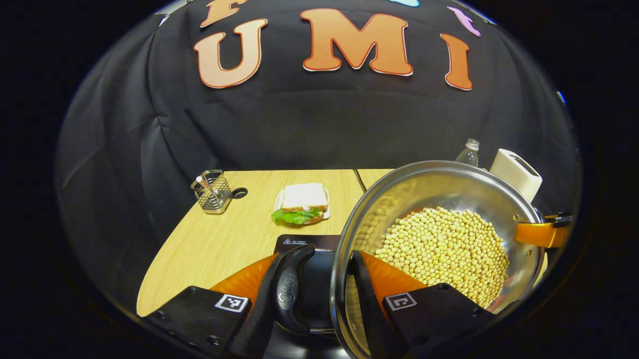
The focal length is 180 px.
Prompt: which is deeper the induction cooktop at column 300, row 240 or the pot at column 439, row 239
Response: induction cooktop

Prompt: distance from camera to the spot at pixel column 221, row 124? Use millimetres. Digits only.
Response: 566

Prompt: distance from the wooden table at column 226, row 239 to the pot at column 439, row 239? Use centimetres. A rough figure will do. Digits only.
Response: 41

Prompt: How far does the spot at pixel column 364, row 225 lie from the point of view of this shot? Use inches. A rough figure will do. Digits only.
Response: 6

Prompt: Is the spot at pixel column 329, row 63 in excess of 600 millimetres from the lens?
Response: No.

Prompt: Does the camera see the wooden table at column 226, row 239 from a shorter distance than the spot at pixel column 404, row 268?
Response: No.

